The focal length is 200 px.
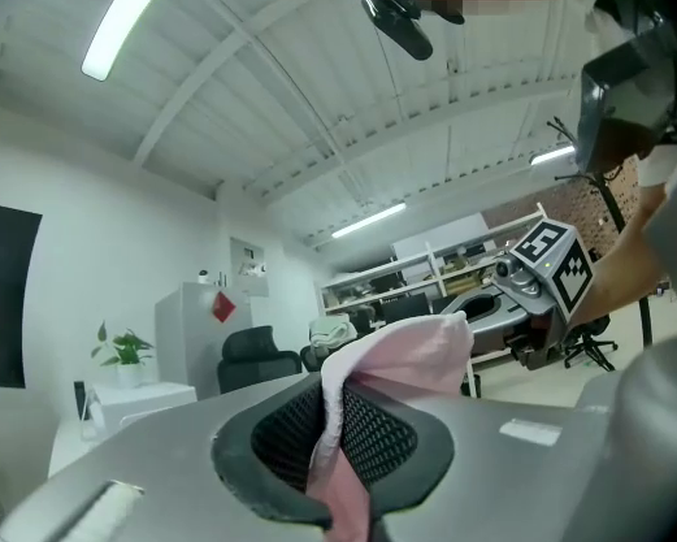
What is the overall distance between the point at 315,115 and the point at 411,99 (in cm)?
93.6

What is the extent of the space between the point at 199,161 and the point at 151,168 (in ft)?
1.566

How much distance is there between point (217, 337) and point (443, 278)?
2.786m

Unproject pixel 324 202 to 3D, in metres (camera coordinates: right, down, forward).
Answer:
(-0.202, -1.028, 2.828)

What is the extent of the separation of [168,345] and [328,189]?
246.0 cm

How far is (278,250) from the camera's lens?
2.444 m

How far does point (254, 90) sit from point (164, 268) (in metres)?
1.581

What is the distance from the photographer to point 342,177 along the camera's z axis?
2.379 metres

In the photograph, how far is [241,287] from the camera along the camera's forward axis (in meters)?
1.704

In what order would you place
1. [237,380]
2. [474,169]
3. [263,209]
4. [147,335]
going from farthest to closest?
[474,169] → [263,209] → [147,335] → [237,380]

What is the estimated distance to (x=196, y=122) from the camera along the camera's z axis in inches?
45.67

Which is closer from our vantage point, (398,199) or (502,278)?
(502,278)

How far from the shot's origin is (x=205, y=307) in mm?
992

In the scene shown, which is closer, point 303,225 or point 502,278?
point 502,278

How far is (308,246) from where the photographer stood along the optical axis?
376.2 centimetres

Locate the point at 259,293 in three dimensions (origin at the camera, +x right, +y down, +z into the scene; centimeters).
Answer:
(-80.6, 23.0, 190.0)

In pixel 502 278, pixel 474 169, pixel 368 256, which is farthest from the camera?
pixel 368 256

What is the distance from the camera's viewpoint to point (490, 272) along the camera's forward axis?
8.041ft

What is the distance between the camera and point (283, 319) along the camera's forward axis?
216.7 centimetres

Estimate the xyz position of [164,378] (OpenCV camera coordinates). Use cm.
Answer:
(-110.2, 71.0, 89.3)

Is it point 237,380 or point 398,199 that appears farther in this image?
point 398,199

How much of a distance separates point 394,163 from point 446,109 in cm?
90.0

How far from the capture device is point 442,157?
92.29 inches
